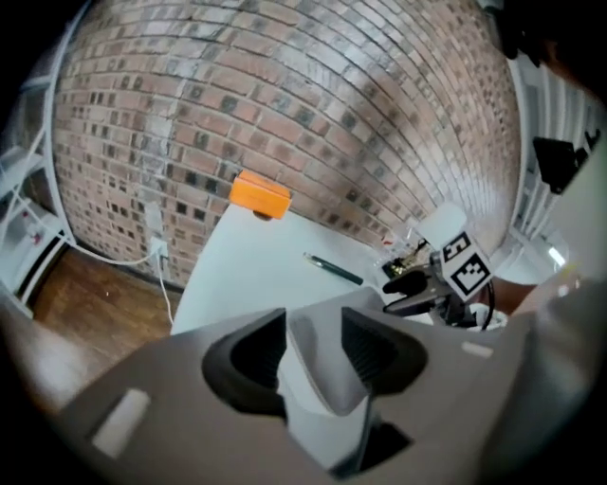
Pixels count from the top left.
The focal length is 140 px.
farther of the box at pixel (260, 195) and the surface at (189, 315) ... box at pixel (260, 195)
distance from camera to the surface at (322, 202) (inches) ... 19.7
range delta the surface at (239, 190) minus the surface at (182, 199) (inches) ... -2.2
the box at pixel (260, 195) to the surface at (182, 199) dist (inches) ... 12.1
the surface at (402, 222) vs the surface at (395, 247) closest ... surface at (395, 247)
